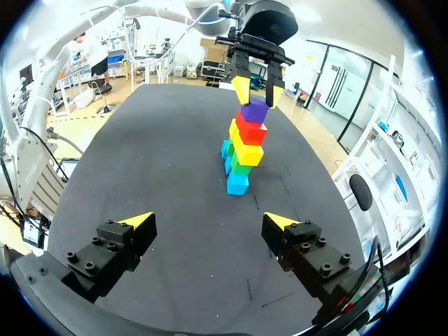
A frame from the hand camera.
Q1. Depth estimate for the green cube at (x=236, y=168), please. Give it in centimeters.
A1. Roughly 23.5 cm.

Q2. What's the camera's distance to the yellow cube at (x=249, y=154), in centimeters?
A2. Roughly 20.9 cm.

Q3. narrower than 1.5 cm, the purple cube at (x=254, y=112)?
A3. No.

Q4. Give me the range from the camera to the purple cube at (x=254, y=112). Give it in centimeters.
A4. Roughly 19.2 cm.

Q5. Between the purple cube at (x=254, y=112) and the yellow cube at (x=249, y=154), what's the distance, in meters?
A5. Roughly 0.061 m.

